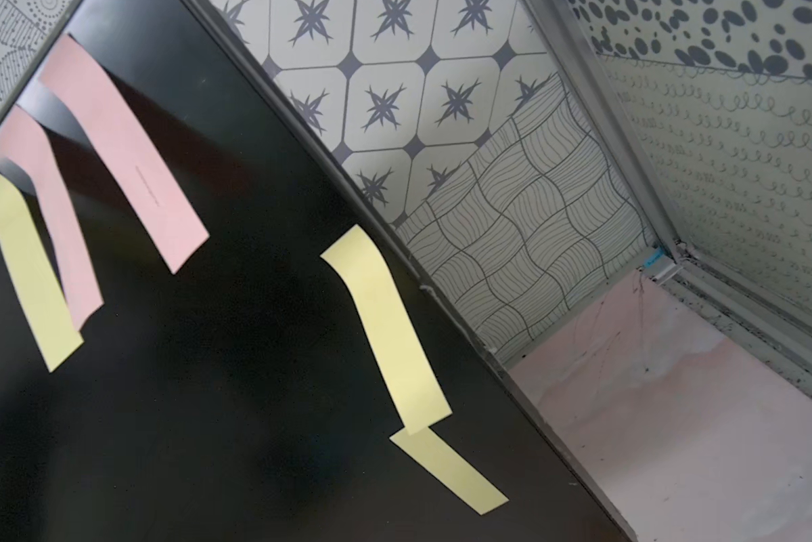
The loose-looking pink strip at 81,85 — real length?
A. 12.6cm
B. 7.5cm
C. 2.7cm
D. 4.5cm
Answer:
B.
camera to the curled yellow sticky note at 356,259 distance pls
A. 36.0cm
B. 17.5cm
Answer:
B.
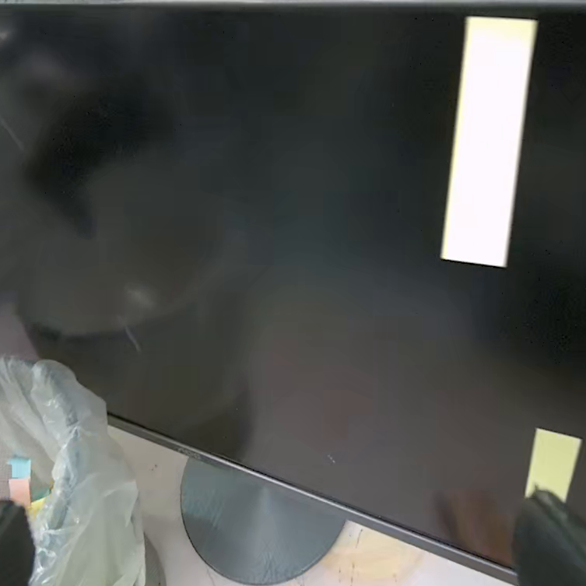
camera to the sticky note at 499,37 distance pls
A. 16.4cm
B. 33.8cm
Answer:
A.
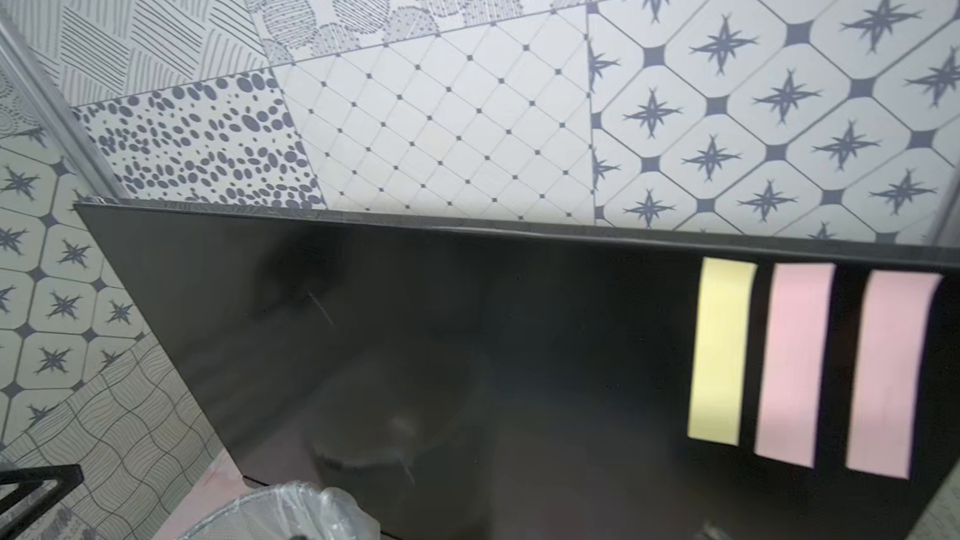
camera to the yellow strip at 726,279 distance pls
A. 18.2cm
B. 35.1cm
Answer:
A.
